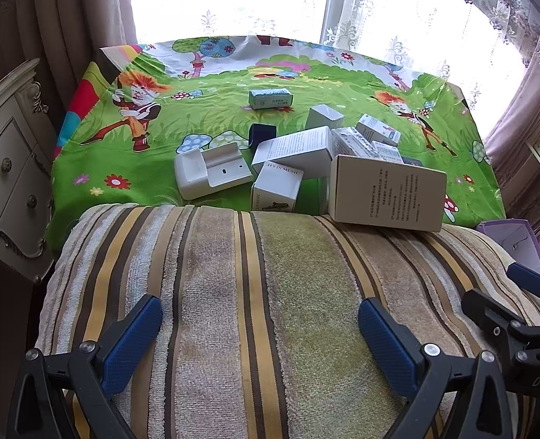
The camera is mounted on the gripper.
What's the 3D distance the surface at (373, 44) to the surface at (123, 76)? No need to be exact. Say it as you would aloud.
Seventy-five centimetres
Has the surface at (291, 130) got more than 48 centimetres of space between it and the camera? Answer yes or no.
No
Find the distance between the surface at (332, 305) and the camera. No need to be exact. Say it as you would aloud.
Eleven centimetres
